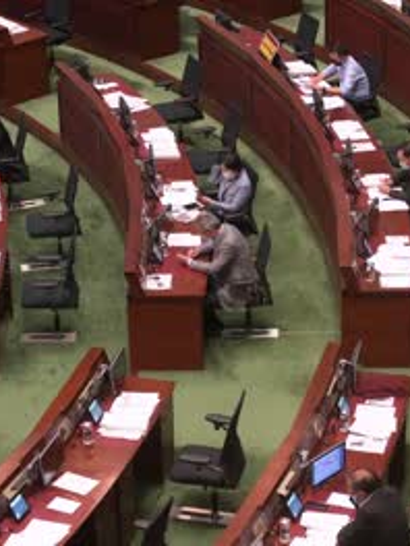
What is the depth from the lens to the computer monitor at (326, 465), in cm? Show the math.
Edge pixels: (343, 444), (312, 485)
Real span parallel to the image plane ≈ 31.4 cm
Apparent span = √((343 - 312)² + (485 - 444)²) = 51 px
Focal length ≈ 1850 px
Distance from the camera = focal length × real span / apparent span = 1850 × 31.4 / 51 = 1139.0 cm
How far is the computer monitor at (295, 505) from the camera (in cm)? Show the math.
Edge pixels: (286, 495), (299, 518)
Real span parallel to the image plane ≈ 15.4 cm
Apparent span = √((299 - 286)² + (518 - 495)²) = 26 px
Distance from the camera = focal length × real span / apparent span = 1850 × 15.4 / 26 = 1095.8 cm
